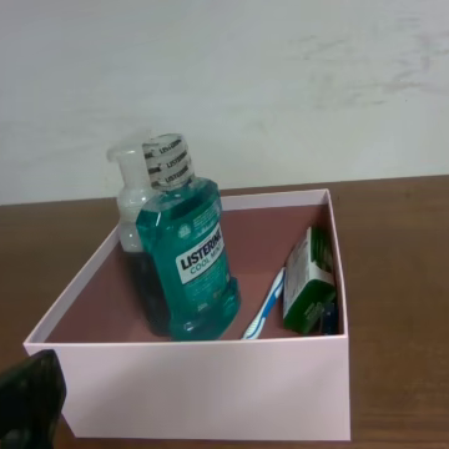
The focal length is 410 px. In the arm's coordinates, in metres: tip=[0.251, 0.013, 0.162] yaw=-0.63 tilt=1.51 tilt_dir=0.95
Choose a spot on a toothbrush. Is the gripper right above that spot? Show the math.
Toothbrush: pixel (258, 324)
Spot straight below the gripper: below the picture
Offset right in the picture ≈ -0.020 m
Offset up in the picture ≈ 0.203 m
Picture right, in the arm's axes = (cos(yaw), sin(yaw)) = (cos(-0.63), sin(-0.63)) = (0.808, -0.589)
Picture up, in the arm's axes = (-sin(yaw), cos(yaw)) = (0.589, 0.808)
Move = offset right * picture right + offset up * picture up = -0.020 * (0.808, -0.589) + 0.203 * (0.589, 0.808) = (0.103, 0.176) m
New position = tip + move = (0.251, 0.013) + (0.103, 0.176) = (0.354, 0.189) m
Length of the move = sqrt(0.103^2 + 0.176^2) = 0.204 m
Lined up (within 0.02 m)? 0.204 >= 0.02, so no
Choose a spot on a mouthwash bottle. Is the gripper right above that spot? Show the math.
Mouthwash bottle: pixel (181, 212)
Spot straight below the gripper: below the picture
Offset right in the picture ≈ -0.060 m
Offset up in the picture ≈ 0.190 m
Picture right, in the arm's axes = (cos(yaw), sin(yaw)) = (cos(-0.63), sin(-0.63)) = (0.808, -0.589)
Picture up, in the arm's axes = (-sin(yaw), cos(yaw)) = (0.589, 0.808)
Move = offset right * picture right + offset up * picture up = -0.060 * (0.808, -0.589) + 0.190 * (0.589, 0.808) = (0.063, 0.189) m
New position = tip + move = (0.251, 0.013) + (0.063, 0.189) = (0.314, 0.202) m
Length of the move = sqrt(0.063^2 + 0.189^2) = 0.199 m
Lined up (within 0.02 m)? 0.199 >= 0.02, so no
